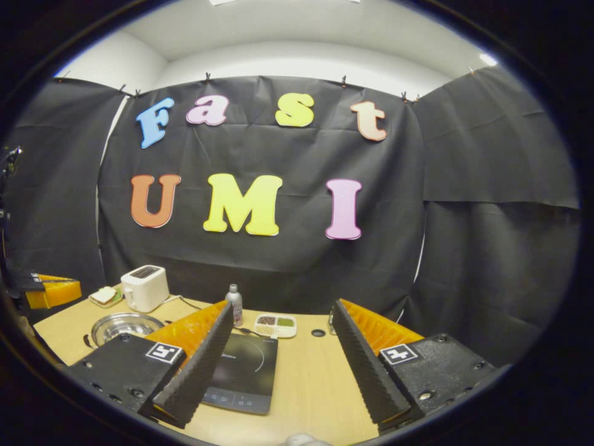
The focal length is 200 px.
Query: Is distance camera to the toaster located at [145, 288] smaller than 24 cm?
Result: no
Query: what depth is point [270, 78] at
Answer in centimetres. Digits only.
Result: 88.8
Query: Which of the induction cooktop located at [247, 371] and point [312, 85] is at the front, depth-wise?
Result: induction cooktop located at [247, 371]
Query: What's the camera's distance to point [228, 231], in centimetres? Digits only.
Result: 82.7
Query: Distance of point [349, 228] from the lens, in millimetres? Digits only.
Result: 838
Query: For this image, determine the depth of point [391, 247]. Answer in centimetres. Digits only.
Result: 84.3
